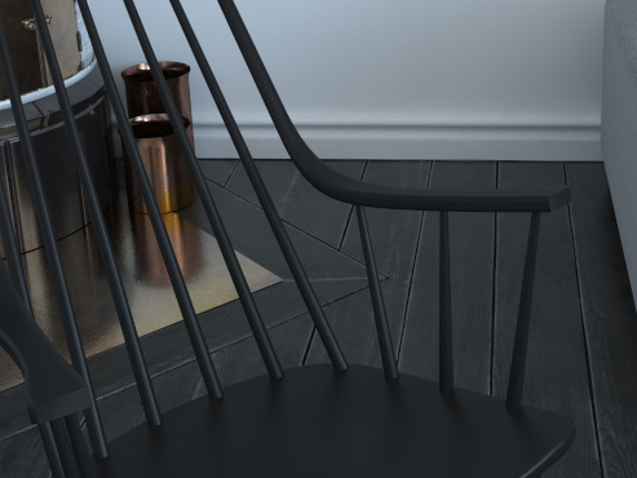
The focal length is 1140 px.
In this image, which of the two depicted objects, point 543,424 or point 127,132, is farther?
point 127,132

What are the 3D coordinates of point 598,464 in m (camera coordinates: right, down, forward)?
(0.44, 0.35, 1.84)

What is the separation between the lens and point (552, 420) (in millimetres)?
1275

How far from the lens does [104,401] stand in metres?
2.09

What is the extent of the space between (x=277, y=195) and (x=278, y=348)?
718 millimetres

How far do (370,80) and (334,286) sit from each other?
75 cm

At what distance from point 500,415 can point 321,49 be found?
5.86ft

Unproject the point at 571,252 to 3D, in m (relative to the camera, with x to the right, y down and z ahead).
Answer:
(0.55, 0.03, 2.49)

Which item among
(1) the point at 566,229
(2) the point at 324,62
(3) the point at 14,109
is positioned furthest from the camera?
(2) the point at 324,62

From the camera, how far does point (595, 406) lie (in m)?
1.98

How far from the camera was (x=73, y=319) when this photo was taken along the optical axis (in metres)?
1.39

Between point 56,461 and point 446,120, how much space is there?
1.91 meters

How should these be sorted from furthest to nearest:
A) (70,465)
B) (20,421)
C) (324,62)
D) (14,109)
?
1. (324,62)
2. (20,421)
3. (14,109)
4. (70,465)

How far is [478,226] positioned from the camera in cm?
263

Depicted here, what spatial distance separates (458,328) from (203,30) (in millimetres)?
1178

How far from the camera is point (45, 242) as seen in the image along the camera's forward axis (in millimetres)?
1387

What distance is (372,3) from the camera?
2.87 meters

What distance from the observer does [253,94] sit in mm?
3030

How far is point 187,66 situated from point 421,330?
108 cm

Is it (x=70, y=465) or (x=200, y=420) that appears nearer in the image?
(x=70, y=465)

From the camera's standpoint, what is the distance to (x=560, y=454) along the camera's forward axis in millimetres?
1232

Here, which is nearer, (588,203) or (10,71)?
(10,71)

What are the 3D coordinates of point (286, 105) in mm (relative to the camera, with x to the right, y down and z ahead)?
(-87, -355, 3029)
